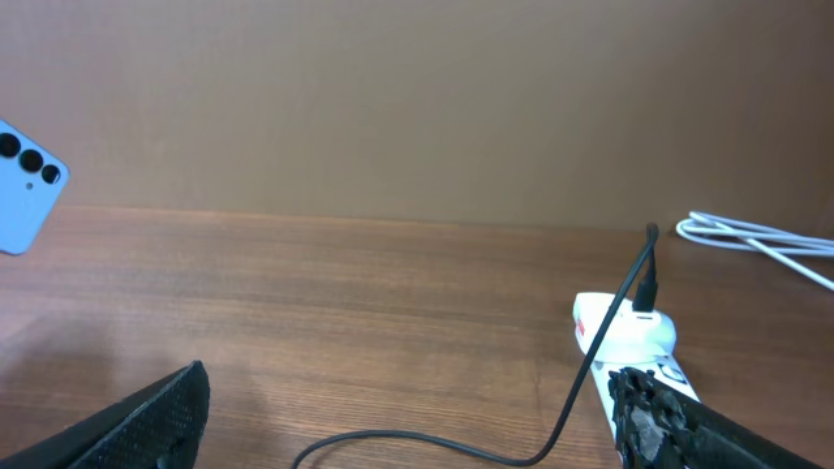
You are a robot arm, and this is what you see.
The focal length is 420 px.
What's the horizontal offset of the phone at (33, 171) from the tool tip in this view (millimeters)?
Left 246 mm.
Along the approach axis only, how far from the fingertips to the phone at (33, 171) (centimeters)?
About 18.8 cm.
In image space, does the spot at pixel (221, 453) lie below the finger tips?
Yes.
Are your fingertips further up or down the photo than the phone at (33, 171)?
Down.
